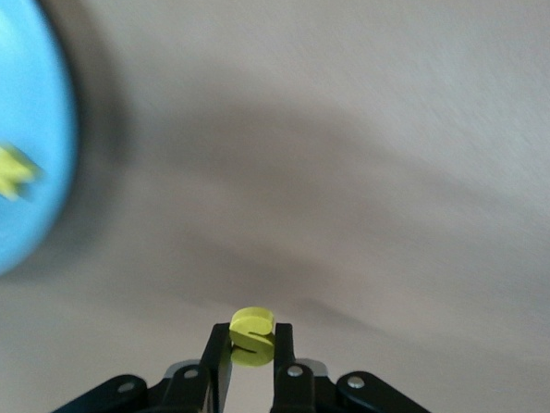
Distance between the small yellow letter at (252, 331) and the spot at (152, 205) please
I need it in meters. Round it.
0.09 m

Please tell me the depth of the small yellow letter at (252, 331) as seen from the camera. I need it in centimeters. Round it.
15 cm

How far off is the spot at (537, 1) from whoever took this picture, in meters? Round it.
0.14 m

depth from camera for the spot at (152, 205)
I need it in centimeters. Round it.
19 cm

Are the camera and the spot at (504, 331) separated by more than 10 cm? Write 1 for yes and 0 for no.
1

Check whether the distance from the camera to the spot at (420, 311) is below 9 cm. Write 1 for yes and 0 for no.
0

